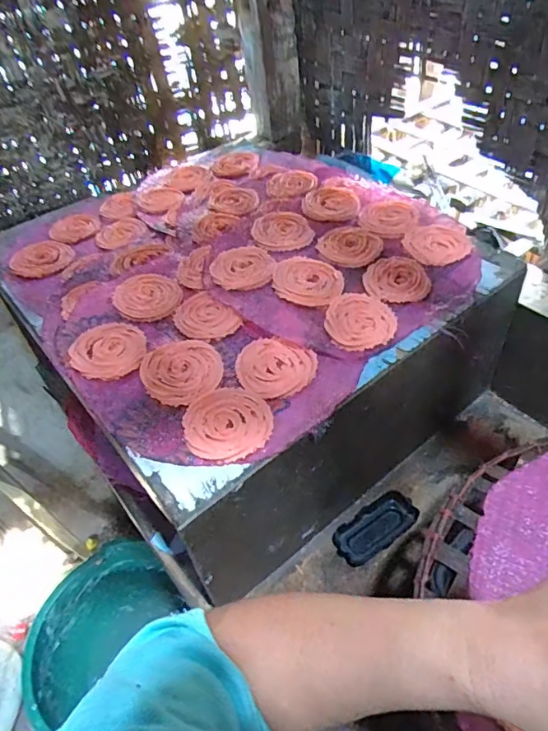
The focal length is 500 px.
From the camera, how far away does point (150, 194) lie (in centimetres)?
82.2

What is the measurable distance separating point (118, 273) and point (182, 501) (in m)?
0.349

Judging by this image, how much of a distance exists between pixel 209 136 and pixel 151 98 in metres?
0.154

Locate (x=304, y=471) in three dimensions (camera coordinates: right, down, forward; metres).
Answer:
(0.032, 0.111, 0.527)

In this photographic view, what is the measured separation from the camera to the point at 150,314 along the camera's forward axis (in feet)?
1.982

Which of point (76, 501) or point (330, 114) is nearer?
point (330, 114)

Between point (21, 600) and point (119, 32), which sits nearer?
point (119, 32)

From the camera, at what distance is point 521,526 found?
432mm

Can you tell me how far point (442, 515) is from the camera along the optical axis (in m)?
0.441

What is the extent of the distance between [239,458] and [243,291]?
22.9 centimetres

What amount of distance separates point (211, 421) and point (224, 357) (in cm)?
8.6

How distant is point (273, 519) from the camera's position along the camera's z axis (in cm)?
54.2

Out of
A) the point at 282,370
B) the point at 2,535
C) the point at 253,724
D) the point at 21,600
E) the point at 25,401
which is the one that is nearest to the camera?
the point at 253,724

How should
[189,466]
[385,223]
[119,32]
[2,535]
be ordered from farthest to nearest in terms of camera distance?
[2,535] > [119,32] > [385,223] > [189,466]

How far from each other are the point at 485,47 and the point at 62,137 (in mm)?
754

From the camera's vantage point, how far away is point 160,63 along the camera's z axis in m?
0.990

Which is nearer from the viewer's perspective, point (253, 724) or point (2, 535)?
point (253, 724)

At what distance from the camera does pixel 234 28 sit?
1016 mm

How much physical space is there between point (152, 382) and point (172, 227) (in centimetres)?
30.4

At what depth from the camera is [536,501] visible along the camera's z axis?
446 mm

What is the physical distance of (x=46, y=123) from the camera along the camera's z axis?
0.934m

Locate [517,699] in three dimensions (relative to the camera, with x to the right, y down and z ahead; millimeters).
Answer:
(103, 141, 211)

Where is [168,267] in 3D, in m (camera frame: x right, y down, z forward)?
(-0.140, -0.130, 0.662)
